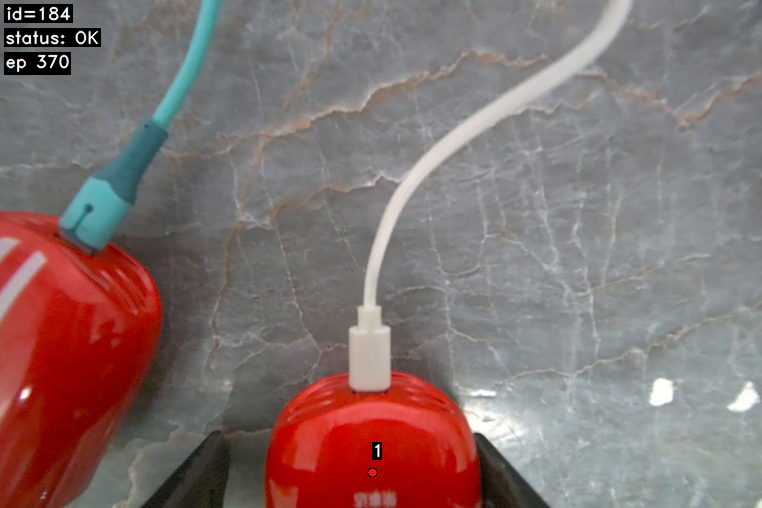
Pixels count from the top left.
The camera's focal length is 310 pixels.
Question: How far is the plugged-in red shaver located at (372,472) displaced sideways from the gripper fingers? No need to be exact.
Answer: 5 millimetres to the right

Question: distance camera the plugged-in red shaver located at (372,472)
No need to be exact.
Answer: Approx. 65 millimetres

